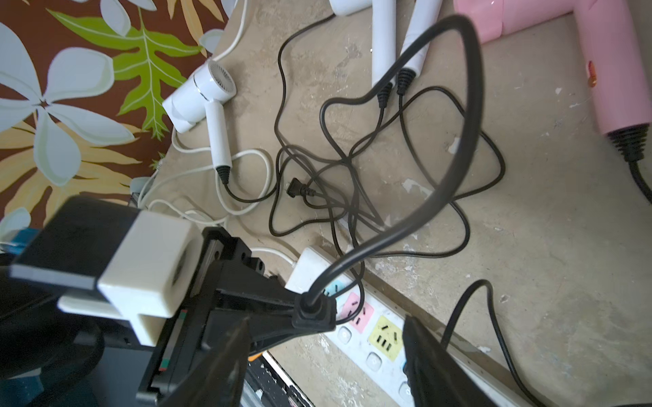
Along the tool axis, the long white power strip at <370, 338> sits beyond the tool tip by 11.4 centimeters.
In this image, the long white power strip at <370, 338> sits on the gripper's right.
